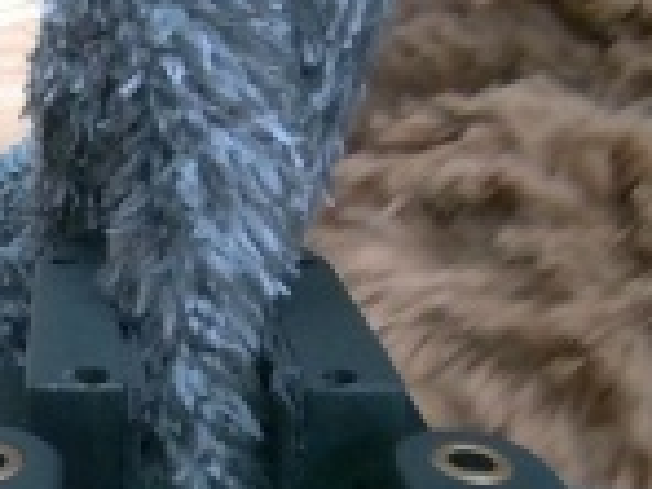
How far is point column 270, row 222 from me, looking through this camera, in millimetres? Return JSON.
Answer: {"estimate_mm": 99}
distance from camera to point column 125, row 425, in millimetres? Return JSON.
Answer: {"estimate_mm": 82}
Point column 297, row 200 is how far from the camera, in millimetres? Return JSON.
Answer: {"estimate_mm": 102}
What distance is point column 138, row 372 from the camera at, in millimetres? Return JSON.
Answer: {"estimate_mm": 91}
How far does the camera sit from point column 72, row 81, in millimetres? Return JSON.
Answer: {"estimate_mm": 103}
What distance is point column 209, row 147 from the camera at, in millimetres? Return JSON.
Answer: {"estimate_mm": 98}
